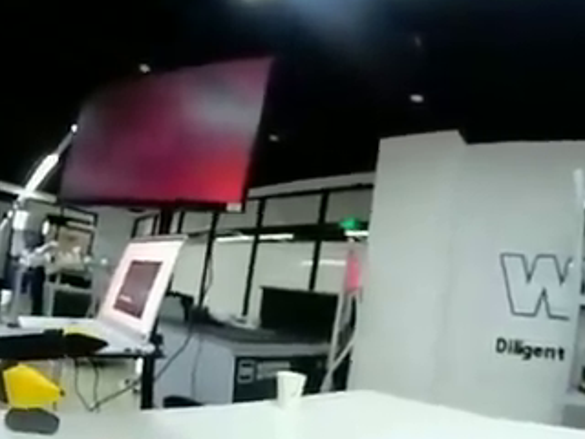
Operator: From this vantage point, how far off is point (439, 33)?
(a) 7.5 feet (b) 10.9 feet
Robot: (a) 7.5 feet
Operator: What distance is point (366, 319) from the camera at?
(a) 9.8 feet (b) 4.9 feet
Robot: (a) 9.8 feet
Operator: Is point (372, 427) nearer to the camera than point (158, 438), or the other way round?
(a) point (158, 438) (b) point (372, 427)
Robot: (a) point (158, 438)
Operator: hey which is further back, point (510, 355) or point (280, 308)
(a) point (510, 355) (b) point (280, 308)
Robot: (b) point (280, 308)
Operator: Camera distance of point (554, 414)?
(a) 6.5 feet (b) 9.2 feet (c) 4.6 feet (d) 3.3 feet
Robot: (a) 6.5 feet
